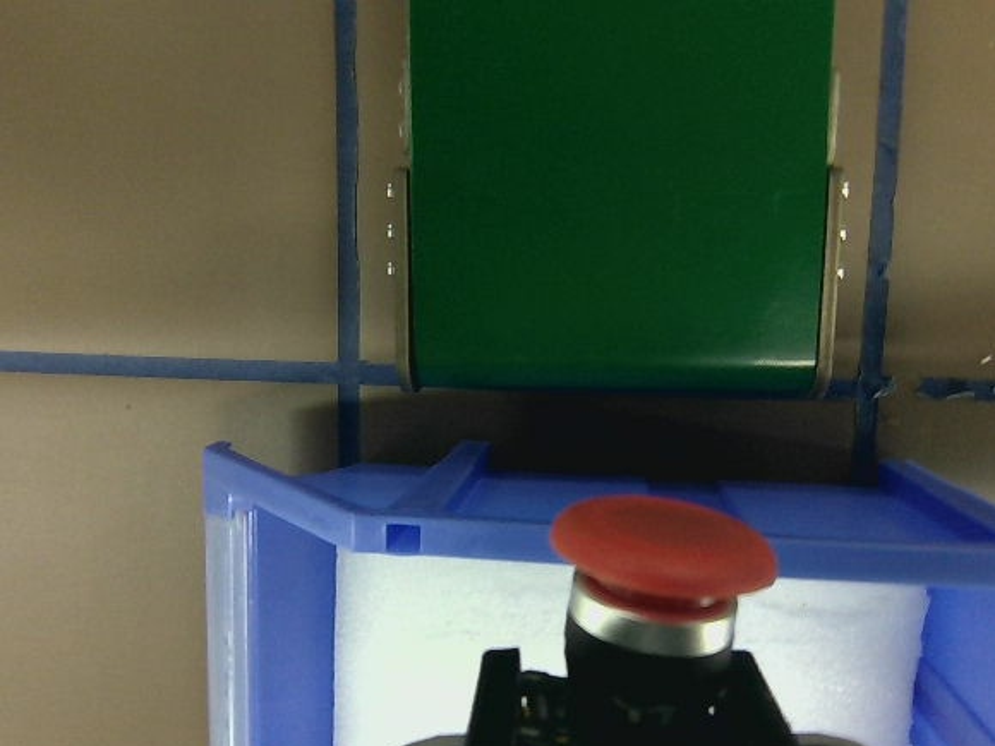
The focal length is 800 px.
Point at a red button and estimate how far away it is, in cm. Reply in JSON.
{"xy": [657, 547], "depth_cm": 14.0}
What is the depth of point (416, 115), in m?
0.281
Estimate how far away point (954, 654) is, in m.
0.302
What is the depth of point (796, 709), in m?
0.342
